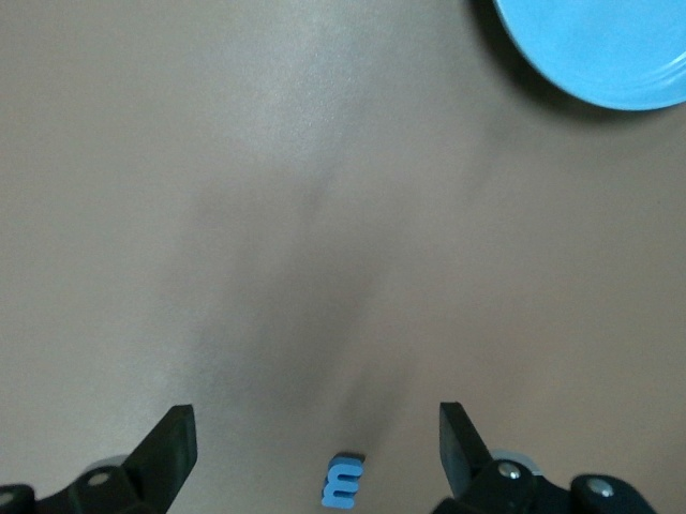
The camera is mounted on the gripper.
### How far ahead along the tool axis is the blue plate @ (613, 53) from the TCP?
10.6 centimeters

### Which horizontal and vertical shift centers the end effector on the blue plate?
right 17.6 centimeters / up 17.4 centimeters

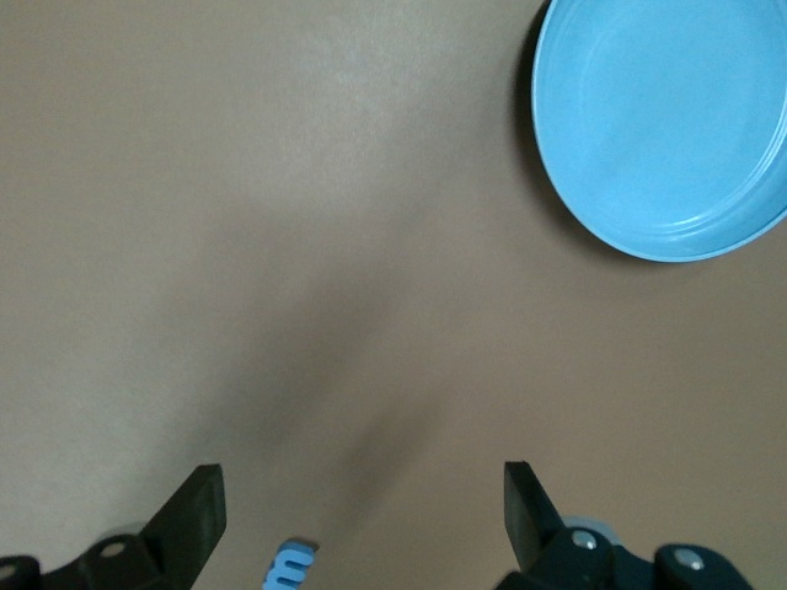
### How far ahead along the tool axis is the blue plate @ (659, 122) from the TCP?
14.0 centimeters

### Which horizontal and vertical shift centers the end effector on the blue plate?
right 17.3 centimeters / up 15.1 centimeters

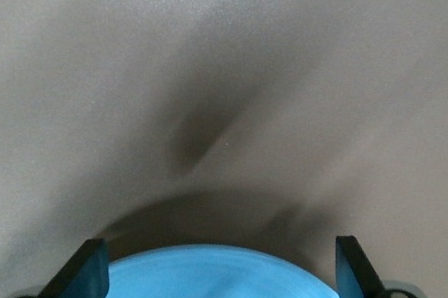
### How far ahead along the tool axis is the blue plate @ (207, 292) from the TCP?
3.0 centimeters

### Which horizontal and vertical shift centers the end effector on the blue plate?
left 1.0 centimeters / down 4.2 centimeters

